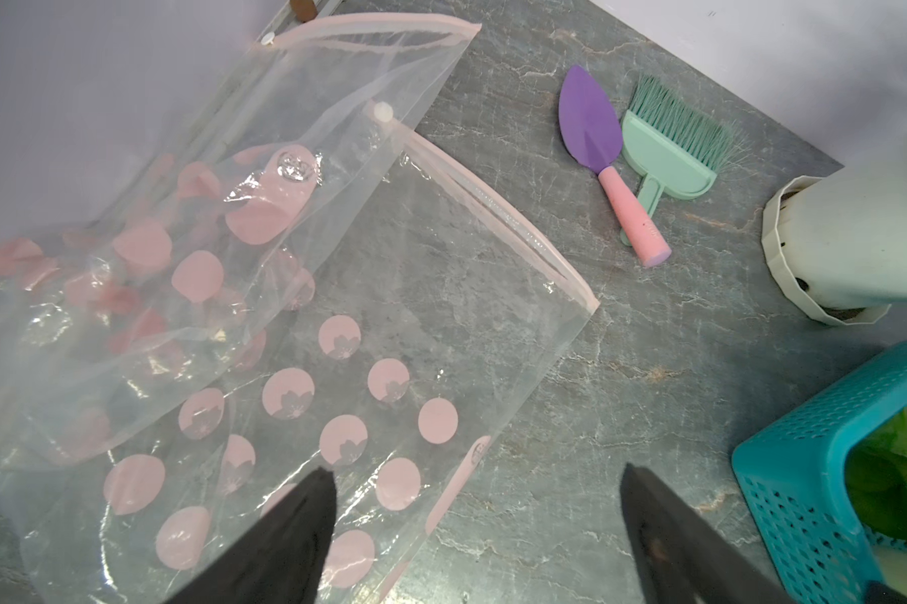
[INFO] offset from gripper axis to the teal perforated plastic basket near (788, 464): 0.238m to the right, 0.132m down.
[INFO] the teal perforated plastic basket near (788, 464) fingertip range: 0.294m.
